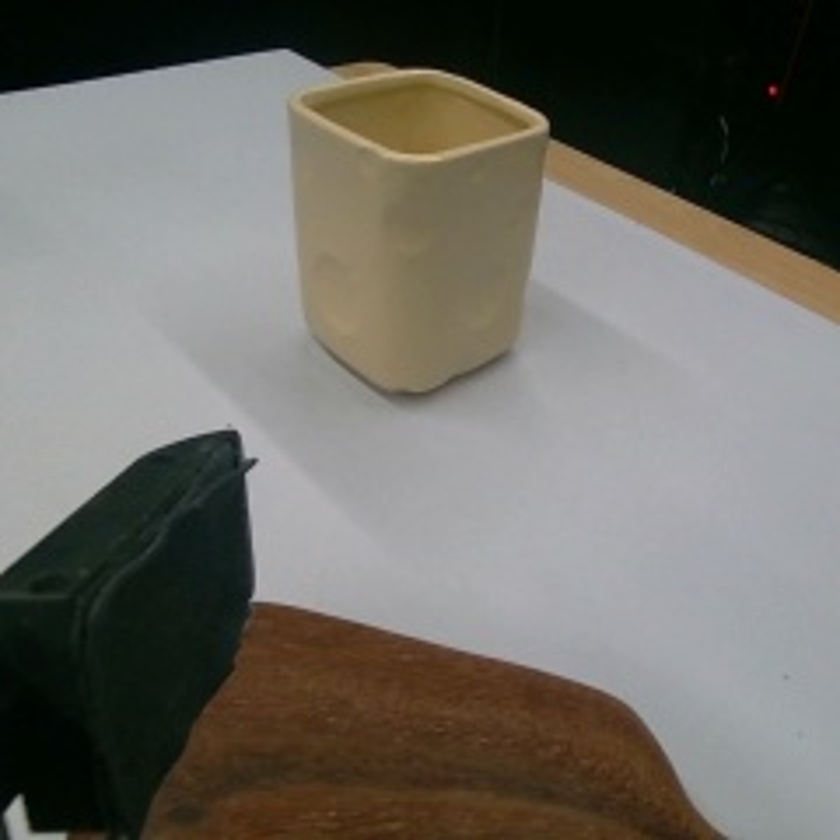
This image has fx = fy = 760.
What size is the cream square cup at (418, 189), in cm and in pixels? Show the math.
Actual span ≈ 13.6 cm
Edge pixels: (418, 71), (418, 390)
Span in the image = 390 - 71 = 319 px
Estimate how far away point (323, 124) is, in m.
0.271
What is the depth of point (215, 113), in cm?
54.7
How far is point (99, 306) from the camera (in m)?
0.360
